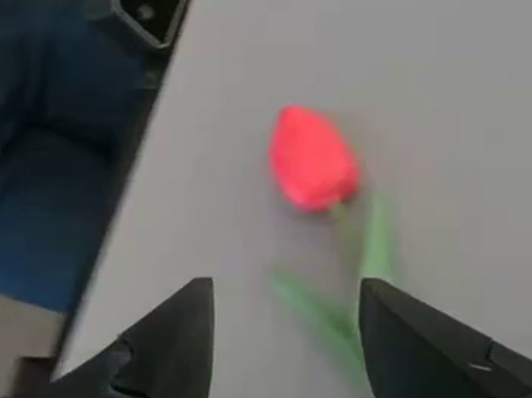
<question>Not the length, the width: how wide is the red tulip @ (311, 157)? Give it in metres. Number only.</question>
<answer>0.031</answer>
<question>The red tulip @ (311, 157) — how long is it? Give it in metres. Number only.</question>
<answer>0.047</answer>
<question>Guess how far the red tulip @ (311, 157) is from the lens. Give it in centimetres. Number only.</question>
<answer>19.5</answer>
